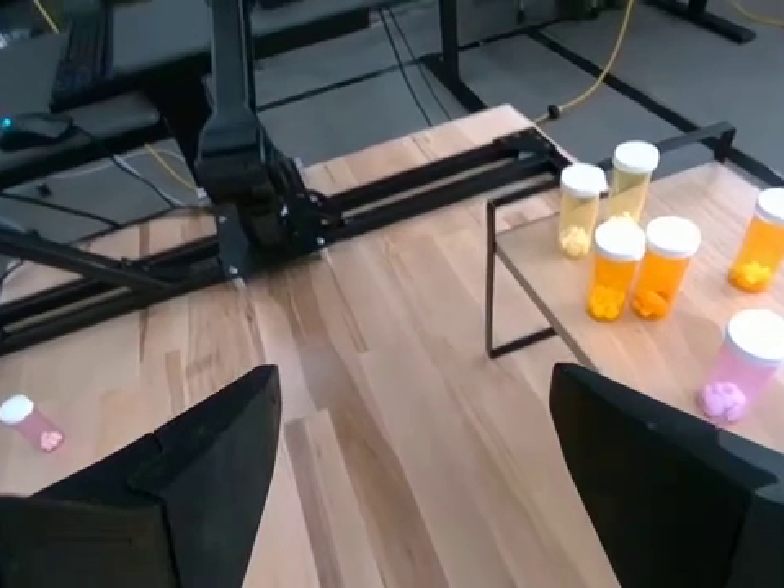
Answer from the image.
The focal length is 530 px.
Operator: Relative to the gripper in the camera image, which side does the pink bottle at 760,343 leave unoccupied, left or right?
Robot: left
Operator: If the camera's view of one object were obstructed by the other after lining them up, which would be getting obstructed, the pink bottle at 760,343 or the white cap at 636,154?
Robot: the white cap
Operator: Trimming the image upward from its lower edge, which of the white cap at 636,154 or the pink bottle at 760,343 is the last to be trimmed off?
Robot: the white cap
